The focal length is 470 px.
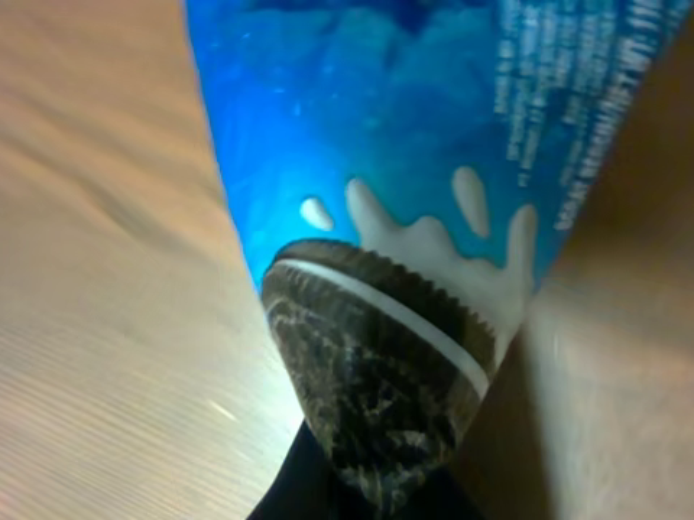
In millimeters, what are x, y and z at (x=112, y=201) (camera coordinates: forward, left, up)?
(154, 77, 19)

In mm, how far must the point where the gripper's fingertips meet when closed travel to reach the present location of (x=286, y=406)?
64

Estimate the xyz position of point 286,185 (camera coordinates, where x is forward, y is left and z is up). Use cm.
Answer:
(7.5, 0.9, 1.2)

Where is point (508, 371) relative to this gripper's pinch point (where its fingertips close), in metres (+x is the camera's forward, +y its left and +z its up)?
(0.029, -0.042, 0.005)

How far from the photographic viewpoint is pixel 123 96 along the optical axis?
0.456 ft

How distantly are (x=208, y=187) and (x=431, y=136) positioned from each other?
0.286ft

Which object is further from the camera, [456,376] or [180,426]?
[180,426]

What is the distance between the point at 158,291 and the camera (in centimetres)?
15.9

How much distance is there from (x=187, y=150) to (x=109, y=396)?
11.0 centimetres

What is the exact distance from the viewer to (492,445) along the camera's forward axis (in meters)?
0.132

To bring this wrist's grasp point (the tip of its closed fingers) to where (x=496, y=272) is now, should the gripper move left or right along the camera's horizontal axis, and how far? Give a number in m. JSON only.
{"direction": "right", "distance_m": 0.021}

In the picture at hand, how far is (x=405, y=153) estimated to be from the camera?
0.224 ft

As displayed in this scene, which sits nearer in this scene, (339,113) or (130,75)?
(339,113)

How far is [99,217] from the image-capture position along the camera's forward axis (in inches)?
6.22

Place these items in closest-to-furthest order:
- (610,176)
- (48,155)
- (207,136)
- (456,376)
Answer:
(456,376), (610,176), (207,136), (48,155)

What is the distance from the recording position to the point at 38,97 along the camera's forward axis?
151 millimetres

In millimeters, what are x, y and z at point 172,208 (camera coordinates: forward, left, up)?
(146, 54, 16)

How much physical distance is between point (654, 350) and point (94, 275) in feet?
0.569

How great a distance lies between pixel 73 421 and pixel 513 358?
0.184 meters

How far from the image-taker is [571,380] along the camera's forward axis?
11.8 centimetres

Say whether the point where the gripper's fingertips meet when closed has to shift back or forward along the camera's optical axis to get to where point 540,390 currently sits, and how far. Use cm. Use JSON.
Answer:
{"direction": "forward", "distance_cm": 2.7}

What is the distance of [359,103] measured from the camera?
73 mm

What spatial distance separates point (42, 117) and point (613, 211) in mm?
170

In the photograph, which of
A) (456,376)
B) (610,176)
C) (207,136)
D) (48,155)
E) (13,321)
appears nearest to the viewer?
(456,376)

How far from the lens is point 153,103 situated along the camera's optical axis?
13.6 centimetres

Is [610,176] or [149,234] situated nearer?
[610,176]

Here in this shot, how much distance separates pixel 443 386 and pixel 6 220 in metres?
0.183
